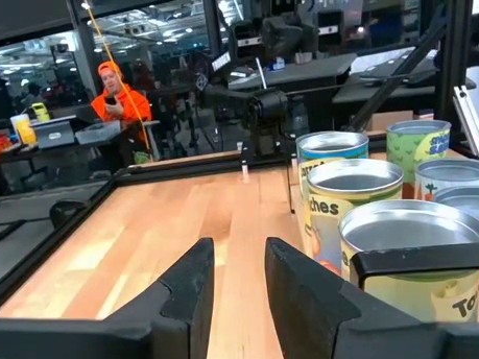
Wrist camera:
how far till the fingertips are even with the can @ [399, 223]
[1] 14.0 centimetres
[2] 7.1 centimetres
2

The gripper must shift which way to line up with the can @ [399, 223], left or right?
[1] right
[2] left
1

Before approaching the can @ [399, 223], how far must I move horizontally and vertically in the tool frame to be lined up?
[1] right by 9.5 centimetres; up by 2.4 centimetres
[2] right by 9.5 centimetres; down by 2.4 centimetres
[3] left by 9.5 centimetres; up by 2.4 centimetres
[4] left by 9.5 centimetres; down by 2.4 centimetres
2

